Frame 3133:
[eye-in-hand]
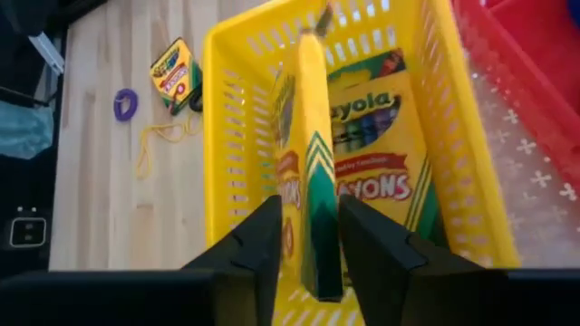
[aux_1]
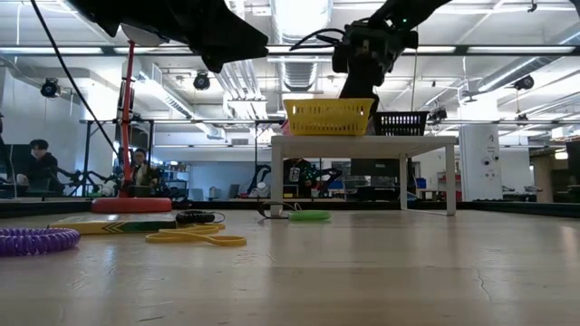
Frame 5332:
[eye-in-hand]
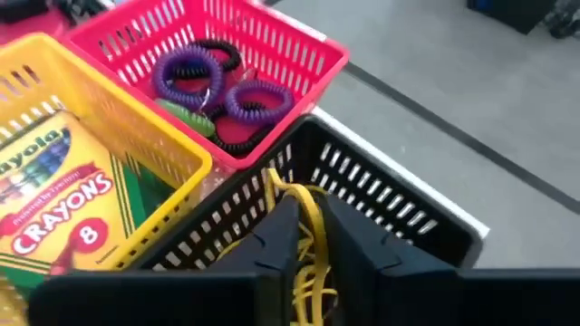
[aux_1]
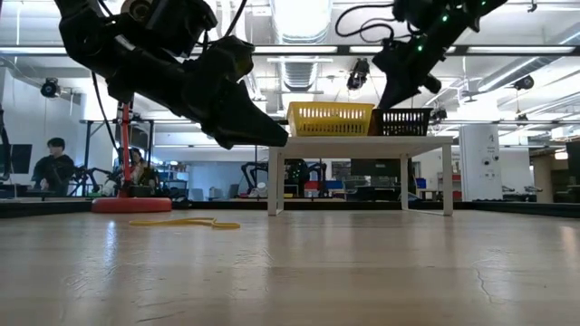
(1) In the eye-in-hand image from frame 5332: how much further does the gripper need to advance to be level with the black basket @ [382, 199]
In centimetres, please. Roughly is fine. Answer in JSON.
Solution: {"value_cm": 6}
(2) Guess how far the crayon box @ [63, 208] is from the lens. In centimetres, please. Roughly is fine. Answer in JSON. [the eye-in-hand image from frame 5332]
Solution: {"value_cm": 15}
